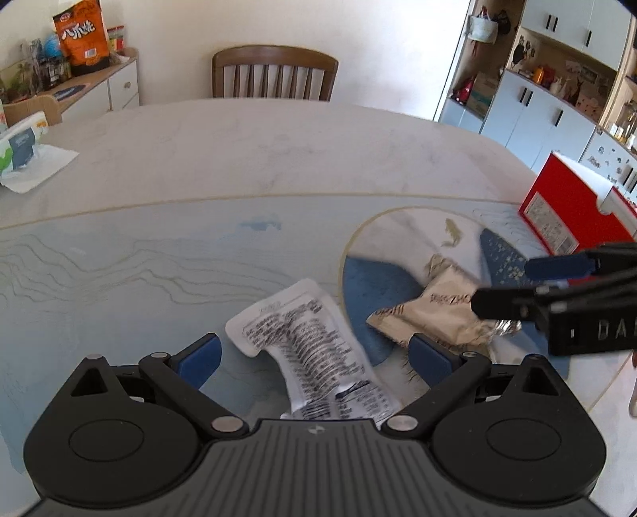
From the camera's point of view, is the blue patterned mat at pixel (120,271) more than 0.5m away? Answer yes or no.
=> No
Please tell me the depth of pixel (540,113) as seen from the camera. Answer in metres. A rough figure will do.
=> 1.56m
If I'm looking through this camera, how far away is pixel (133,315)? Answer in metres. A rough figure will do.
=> 0.17m
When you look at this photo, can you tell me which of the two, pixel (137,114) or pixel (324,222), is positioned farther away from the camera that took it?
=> Pixel (137,114)
